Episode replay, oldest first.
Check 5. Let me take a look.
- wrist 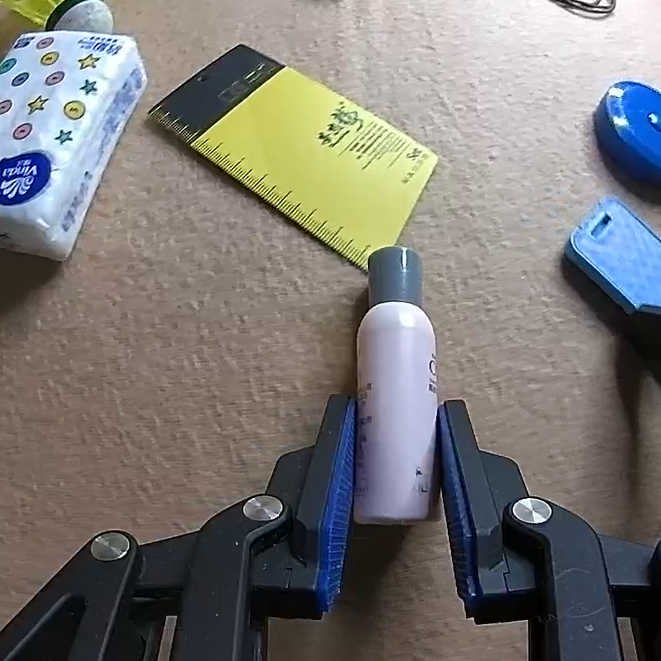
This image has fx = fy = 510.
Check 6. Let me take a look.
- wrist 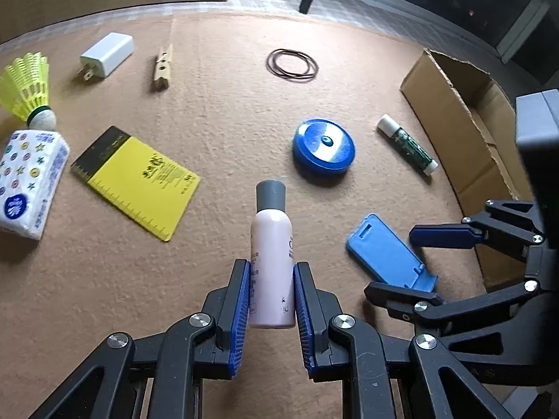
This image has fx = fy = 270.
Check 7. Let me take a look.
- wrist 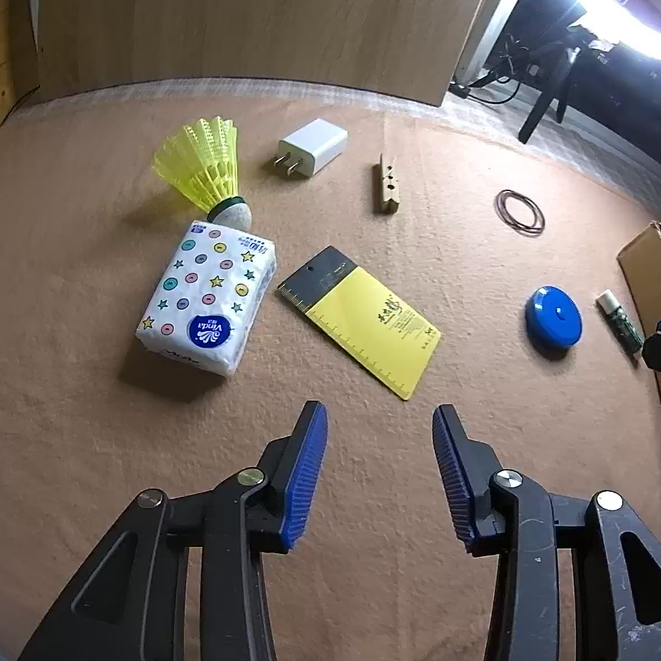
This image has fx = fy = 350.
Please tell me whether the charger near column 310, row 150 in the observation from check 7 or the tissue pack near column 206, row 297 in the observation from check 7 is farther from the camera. The charger
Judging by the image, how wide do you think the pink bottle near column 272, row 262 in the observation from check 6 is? 1.9 cm
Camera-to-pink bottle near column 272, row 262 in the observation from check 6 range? 11.2 cm
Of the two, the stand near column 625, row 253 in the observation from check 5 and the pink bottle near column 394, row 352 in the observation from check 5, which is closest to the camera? The pink bottle
